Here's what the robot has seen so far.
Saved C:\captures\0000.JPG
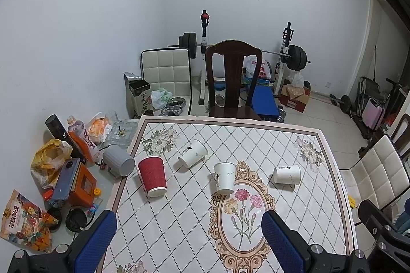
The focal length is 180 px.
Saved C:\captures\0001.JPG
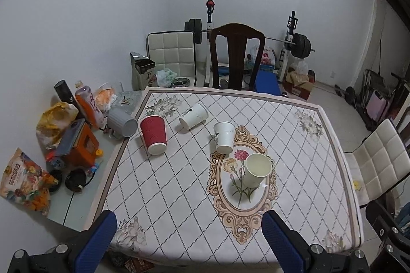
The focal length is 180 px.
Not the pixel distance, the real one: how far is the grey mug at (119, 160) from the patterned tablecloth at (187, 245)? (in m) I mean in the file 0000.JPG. 0.345
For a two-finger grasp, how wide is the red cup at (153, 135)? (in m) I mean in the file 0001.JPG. 0.079
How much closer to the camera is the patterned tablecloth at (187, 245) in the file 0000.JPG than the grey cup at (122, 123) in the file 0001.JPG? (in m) 0.116
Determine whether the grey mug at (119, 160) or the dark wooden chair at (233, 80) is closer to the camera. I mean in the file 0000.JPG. grey mug
